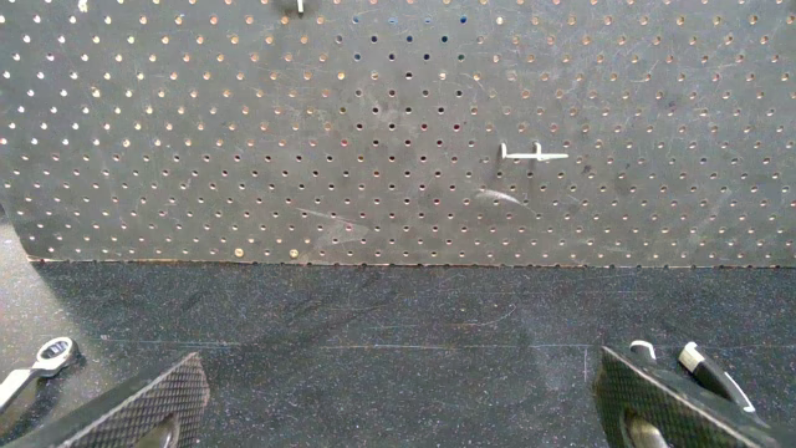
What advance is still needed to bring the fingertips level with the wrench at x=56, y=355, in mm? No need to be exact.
The fingertips would draw level with the wrench at x=56, y=355 after a forward move of 128 millimetres.
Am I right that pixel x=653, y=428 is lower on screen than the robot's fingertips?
Yes.
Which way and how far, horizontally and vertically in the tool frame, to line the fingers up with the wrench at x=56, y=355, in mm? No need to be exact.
The alignment correction needed for the wrench at x=56, y=355 in the gripper frame is 247 millimetres left and 137 millimetres down.
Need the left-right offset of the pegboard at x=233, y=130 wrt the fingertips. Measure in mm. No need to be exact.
Seen from the wrist camera, the pegboard at x=233, y=130 is offset from the fingertips by 143 millimetres left.
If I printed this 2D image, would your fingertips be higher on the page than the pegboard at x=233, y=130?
No.
